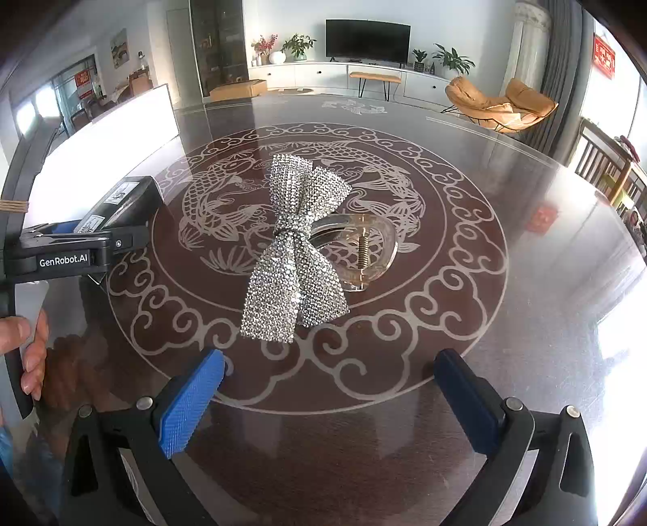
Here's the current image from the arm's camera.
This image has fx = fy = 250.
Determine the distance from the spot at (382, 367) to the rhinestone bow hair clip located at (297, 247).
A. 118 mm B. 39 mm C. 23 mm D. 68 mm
D
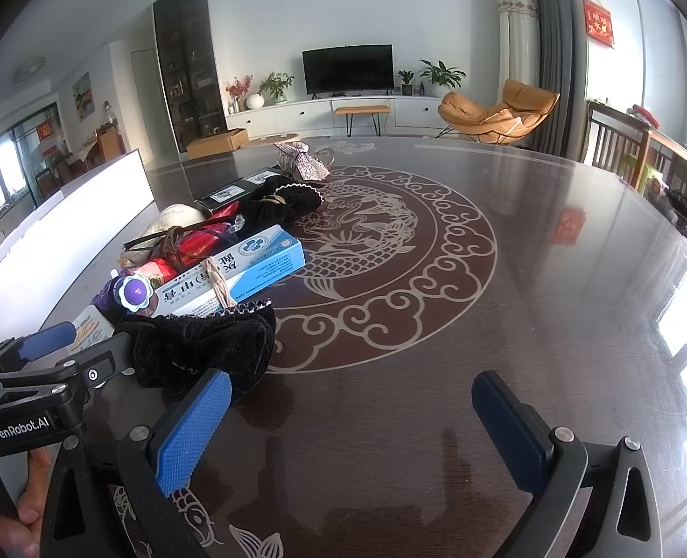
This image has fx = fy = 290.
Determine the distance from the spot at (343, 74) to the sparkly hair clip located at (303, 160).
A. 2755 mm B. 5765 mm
A
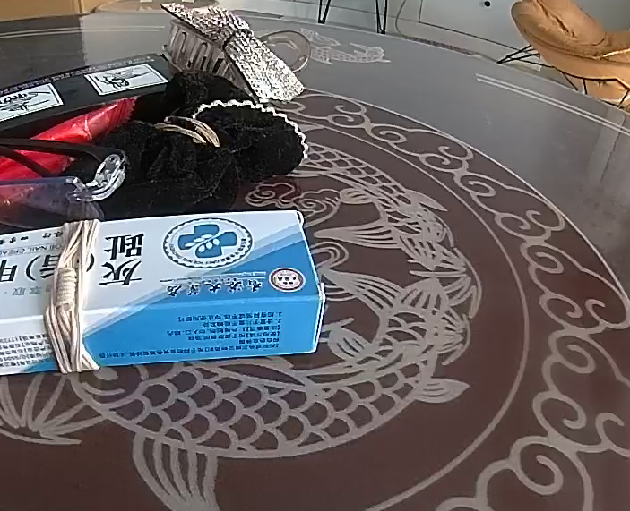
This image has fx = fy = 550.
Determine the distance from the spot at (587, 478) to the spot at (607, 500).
9 mm
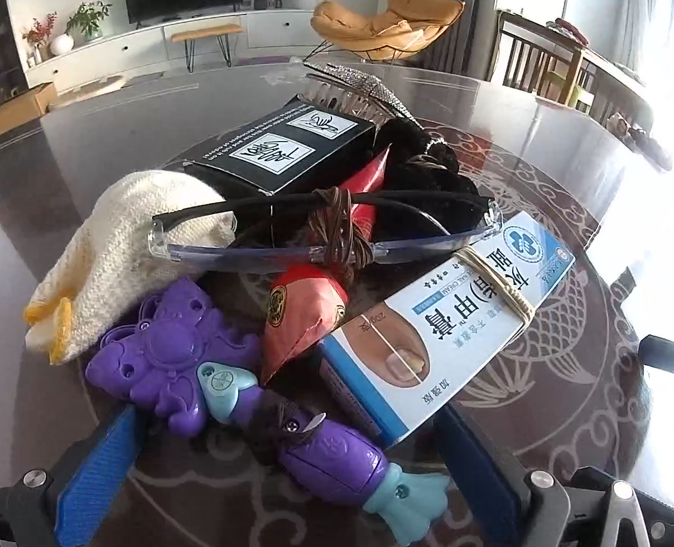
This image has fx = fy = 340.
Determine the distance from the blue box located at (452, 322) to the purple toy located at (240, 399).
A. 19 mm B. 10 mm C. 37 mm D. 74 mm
D
